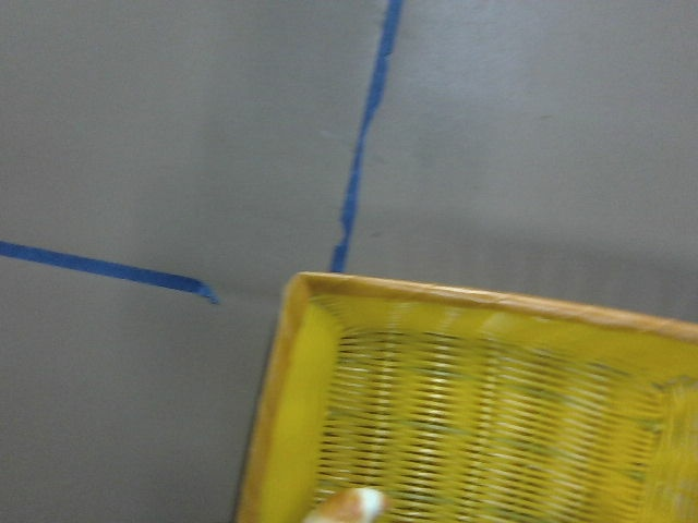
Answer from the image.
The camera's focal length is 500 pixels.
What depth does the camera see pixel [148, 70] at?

35 centimetres

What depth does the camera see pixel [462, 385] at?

33 centimetres

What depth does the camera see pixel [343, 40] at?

34 centimetres

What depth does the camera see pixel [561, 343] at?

31 centimetres

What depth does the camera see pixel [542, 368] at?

33 centimetres

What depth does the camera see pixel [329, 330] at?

31 centimetres

